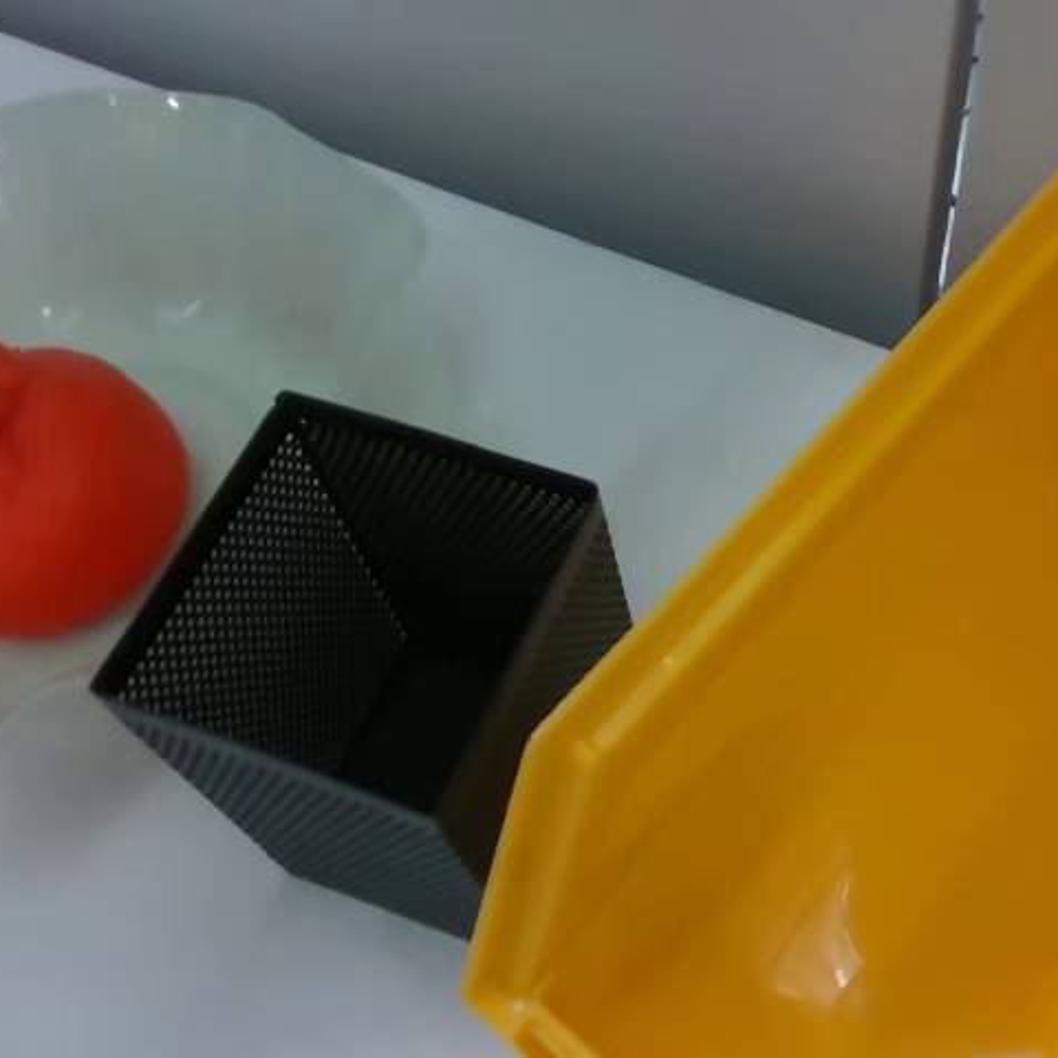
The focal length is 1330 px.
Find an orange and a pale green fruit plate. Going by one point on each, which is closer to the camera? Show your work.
Orange: pixel (62, 516), depth ≈ 34.2 cm
Pale green fruit plate: pixel (184, 199), depth ≈ 40.8 cm
Depths: 34.2 < 40.8
Closer to the camera: orange
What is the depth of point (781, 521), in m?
0.240
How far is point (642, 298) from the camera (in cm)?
42.4
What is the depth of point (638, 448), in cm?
39.5
